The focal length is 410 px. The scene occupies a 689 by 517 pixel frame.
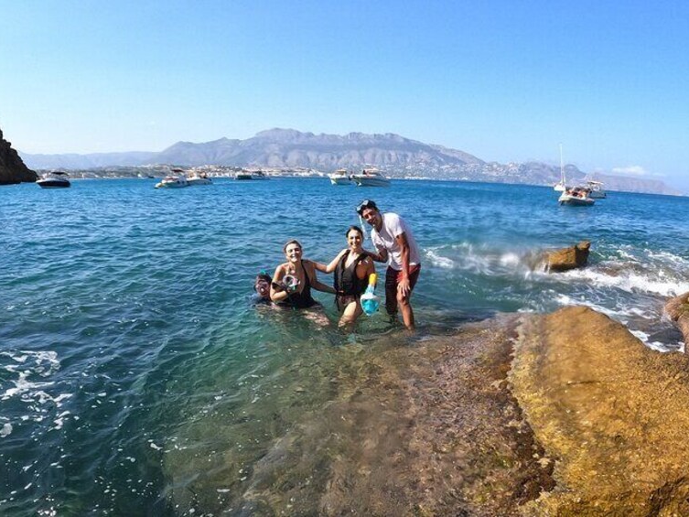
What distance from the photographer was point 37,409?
17.8 ft

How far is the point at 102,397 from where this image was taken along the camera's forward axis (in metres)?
5.73

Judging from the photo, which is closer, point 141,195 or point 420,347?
point 420,347

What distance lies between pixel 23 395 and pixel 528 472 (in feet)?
21.4

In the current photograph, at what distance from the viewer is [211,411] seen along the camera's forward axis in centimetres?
540

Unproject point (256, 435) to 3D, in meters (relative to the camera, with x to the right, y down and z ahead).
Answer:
(-1.05, 2.10, 4.85)

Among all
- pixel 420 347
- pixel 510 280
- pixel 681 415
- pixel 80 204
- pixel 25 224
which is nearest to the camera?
pixel 681 415

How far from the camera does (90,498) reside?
397 centimetres

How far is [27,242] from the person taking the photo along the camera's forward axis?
18.0 meters

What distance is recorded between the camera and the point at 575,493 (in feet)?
10.8

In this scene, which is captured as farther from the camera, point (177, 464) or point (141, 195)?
point (141, 195)

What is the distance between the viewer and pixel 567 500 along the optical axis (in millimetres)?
3255

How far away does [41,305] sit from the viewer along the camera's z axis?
9.46 meters

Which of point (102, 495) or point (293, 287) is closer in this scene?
point (102, 495)

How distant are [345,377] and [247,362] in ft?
5.83

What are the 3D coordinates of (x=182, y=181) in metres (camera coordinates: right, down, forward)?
(-31.40, -14.93, 79.22)

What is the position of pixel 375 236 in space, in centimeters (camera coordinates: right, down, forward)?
(60, -43, 784)

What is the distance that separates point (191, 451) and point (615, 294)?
473 inches

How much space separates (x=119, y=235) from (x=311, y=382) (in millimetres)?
18134

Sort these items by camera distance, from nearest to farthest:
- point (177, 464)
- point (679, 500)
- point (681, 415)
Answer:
point (679, 500) < point (681, 415) < point (177, 464)

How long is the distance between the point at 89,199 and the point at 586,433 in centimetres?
5462

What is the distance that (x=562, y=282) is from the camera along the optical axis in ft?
42.3

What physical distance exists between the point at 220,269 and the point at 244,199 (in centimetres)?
3673
